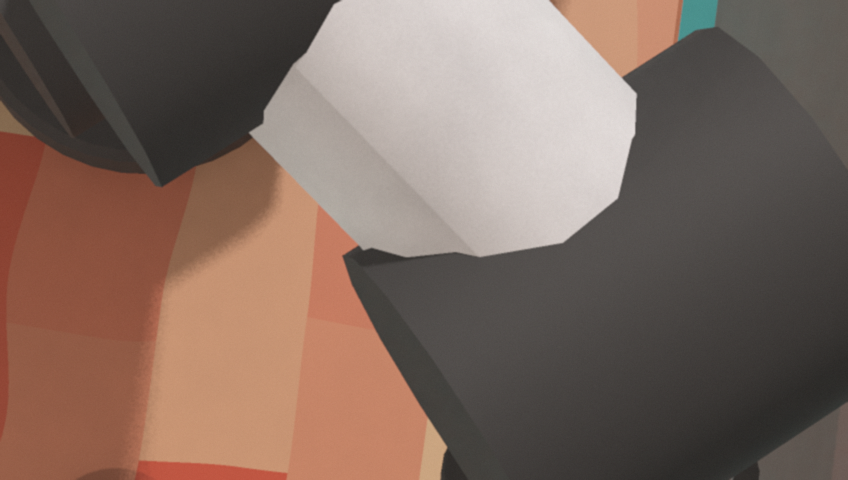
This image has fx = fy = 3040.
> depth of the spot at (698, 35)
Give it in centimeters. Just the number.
83
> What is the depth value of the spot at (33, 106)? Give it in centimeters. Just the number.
120
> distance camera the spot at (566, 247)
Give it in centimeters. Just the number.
79
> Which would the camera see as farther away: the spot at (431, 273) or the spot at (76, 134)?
spot at (76, 134)
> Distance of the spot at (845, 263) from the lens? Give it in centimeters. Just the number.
79
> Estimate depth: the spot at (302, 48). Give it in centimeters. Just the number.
78
